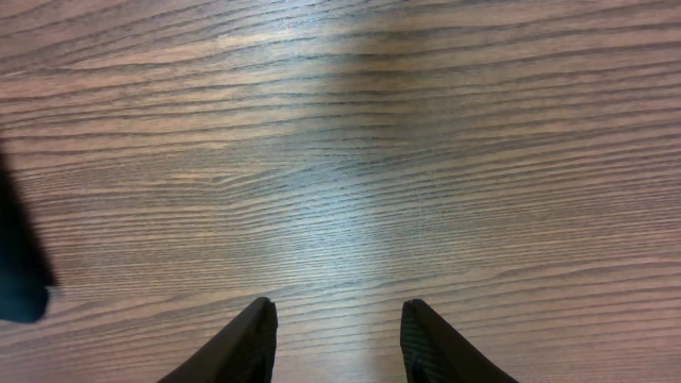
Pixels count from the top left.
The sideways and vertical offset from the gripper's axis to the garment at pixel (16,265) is 0.23 metres to the left and 0.08 metres down.
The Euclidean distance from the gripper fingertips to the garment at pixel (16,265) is 0.27 metres.
